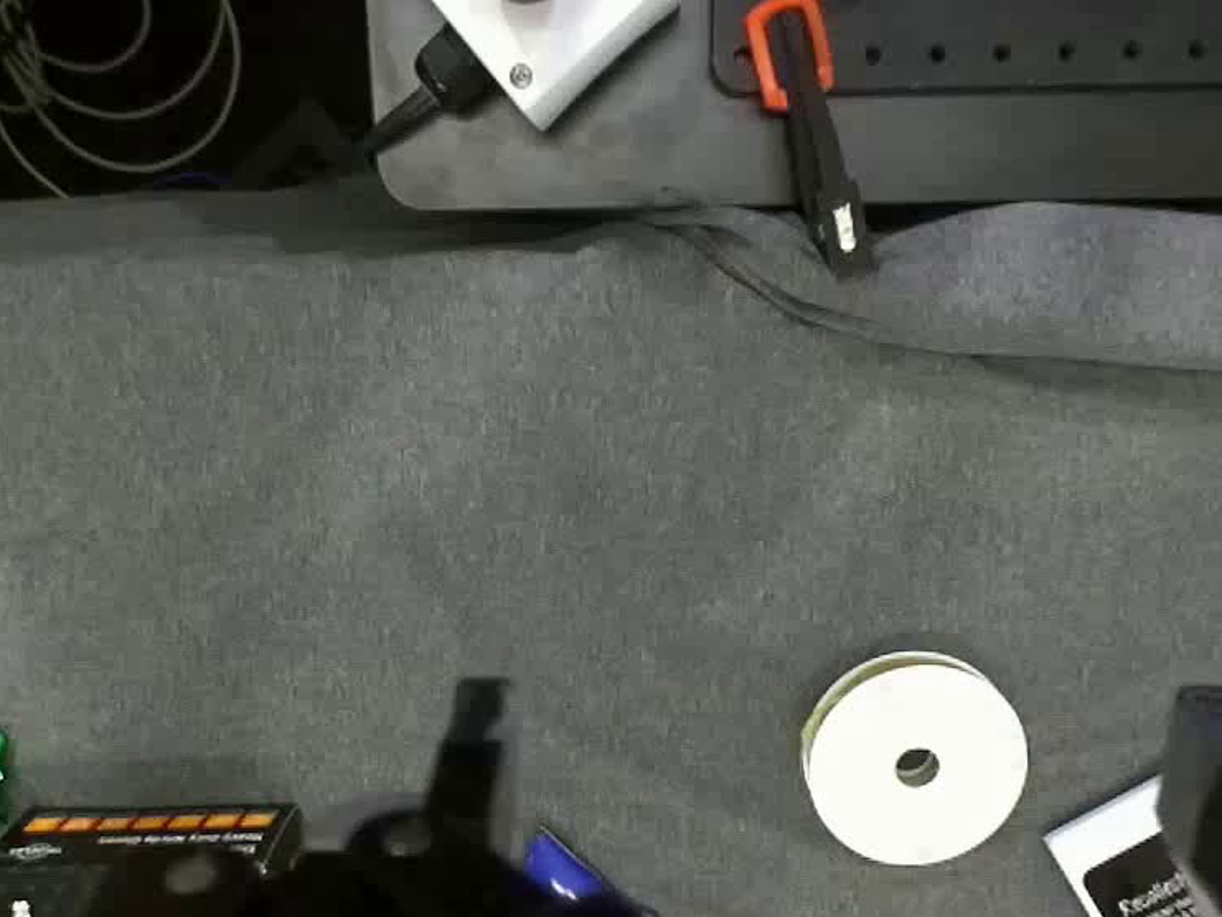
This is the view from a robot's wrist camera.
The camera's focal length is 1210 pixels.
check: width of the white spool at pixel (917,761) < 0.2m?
Yes.
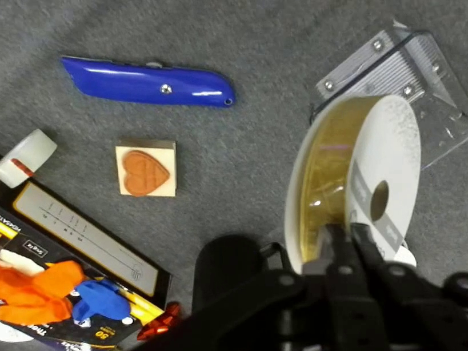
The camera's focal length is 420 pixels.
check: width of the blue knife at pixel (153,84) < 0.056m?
Yes.
